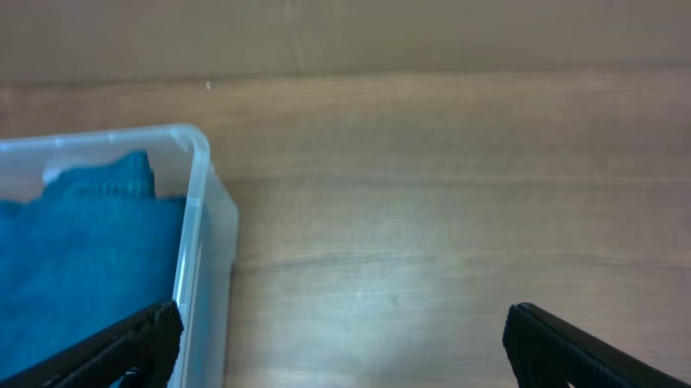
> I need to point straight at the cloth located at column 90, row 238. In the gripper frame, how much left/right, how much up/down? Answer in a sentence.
The alignment correction needed for the cloth located at column 90, row 238 in the tool frame is 19 cm left and 7 cm down.
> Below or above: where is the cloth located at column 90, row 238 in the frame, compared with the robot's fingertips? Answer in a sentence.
In the frame, the cloth located at column 90, row 238 is above the robot's fingertips.
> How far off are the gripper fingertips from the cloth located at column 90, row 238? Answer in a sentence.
The separation between the fingertips and the cloth located at column 90, row 238 measures 25 cm.
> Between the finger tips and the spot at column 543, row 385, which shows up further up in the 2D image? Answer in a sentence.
The finger tips are further up in the 2D image.
